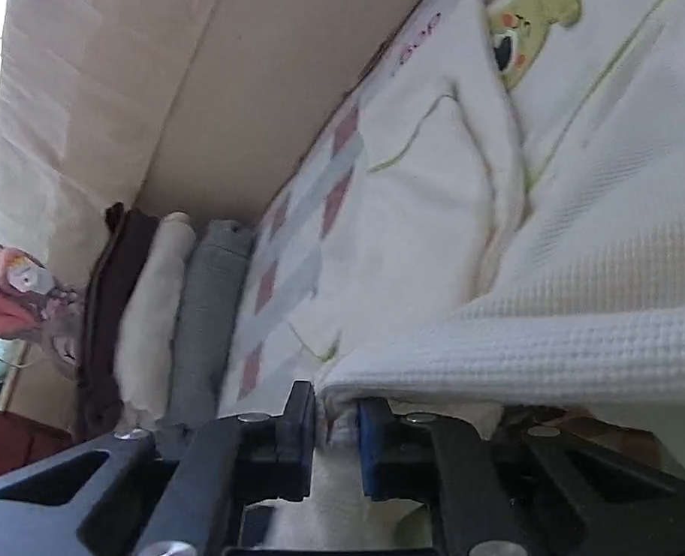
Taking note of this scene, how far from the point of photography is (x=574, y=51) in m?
0.30

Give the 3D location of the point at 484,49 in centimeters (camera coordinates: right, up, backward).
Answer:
(11.1, 17.7, -39.7)

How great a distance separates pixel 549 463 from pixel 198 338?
765 mm

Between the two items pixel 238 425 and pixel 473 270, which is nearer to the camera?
pixel 238 425

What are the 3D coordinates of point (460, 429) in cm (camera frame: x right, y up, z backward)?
(2.1, -2.7, -9.7)

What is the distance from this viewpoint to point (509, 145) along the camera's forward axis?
32.2cm

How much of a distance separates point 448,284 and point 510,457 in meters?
0.26

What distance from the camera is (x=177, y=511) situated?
0.06m

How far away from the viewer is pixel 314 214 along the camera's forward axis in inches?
26.74

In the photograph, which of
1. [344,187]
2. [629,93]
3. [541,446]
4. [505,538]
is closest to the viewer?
[505,538]

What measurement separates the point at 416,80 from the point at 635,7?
275 mm

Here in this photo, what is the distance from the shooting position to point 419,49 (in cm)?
53.1

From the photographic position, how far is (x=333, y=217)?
0.61 metres

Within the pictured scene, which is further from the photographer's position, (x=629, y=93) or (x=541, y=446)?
(x=629, y=93)

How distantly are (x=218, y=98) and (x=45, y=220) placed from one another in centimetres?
54.2

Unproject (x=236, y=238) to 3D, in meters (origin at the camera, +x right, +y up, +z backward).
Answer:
(-0.173, 0.063, -0.893)

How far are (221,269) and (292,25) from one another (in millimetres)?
394

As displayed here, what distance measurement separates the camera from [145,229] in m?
0.86

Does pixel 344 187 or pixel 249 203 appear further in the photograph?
pixel 249 203

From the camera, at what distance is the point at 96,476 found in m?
0.07

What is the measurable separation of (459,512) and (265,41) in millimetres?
720

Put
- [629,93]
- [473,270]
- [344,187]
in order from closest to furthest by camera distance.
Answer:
[629,93] < [473,270] < [344,187]

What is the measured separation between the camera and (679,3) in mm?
219
